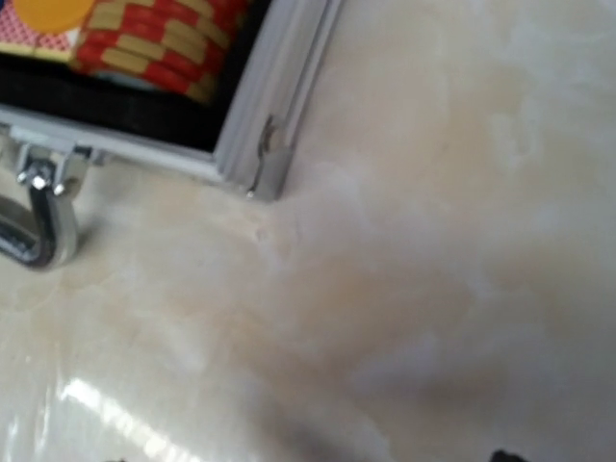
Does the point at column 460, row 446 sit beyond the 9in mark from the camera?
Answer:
No
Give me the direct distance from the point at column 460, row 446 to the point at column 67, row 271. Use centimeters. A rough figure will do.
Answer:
12
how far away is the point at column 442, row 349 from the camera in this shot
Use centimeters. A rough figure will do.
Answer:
11
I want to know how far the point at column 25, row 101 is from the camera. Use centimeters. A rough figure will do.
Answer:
12
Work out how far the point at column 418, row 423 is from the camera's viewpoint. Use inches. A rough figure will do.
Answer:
4
